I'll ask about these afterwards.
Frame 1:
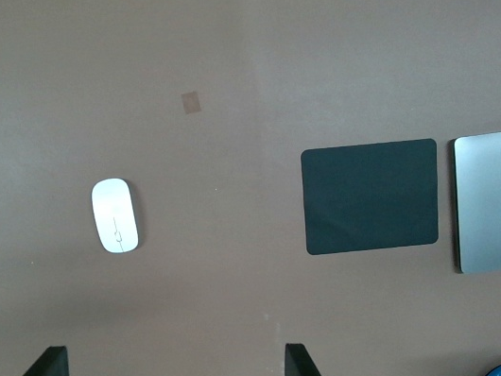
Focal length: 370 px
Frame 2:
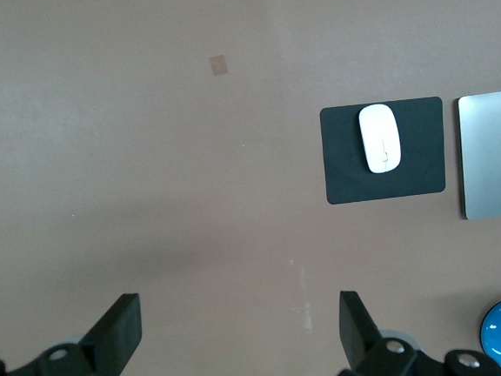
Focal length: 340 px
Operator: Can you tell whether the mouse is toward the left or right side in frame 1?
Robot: left
